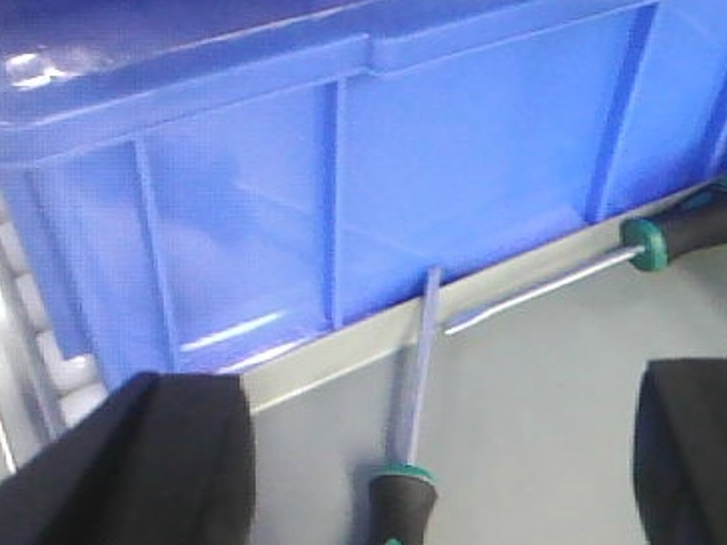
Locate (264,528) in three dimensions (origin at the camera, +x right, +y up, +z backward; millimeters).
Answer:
(-35, -92, -371)

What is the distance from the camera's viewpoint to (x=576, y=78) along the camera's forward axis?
37.5 centimetres

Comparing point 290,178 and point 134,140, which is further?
point 290,178

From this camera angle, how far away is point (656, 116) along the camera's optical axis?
421mm

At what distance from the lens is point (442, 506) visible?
0.37 metres

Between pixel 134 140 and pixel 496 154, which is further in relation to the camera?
pixel 496 154

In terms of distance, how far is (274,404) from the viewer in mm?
405

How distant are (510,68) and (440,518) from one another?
167 millimetres

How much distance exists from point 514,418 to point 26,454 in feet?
0.62

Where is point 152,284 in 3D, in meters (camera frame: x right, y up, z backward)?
(-0.072, -0.004, -0.349)

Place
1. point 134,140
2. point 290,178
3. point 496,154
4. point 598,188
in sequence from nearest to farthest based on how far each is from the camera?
1. point 134,140
2. point 290,178
3. point 496,154
4. point 598,188

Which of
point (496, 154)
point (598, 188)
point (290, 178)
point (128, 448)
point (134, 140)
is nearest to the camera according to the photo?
point (128, 448)

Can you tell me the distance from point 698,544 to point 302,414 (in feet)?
1.05

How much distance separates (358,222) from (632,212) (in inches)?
5.86

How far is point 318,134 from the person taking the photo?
0.33 metres

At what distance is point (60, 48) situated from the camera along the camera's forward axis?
0.56 metres

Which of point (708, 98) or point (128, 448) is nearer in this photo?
point (128, 448)

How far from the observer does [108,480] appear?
95 millimetres

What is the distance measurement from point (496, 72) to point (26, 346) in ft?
0.76

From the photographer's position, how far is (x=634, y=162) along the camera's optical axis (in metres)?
0.44

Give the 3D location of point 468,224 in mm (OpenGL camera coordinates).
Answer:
(44, 20, -413)

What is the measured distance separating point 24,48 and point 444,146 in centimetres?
30.5

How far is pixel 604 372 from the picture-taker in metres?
0.41
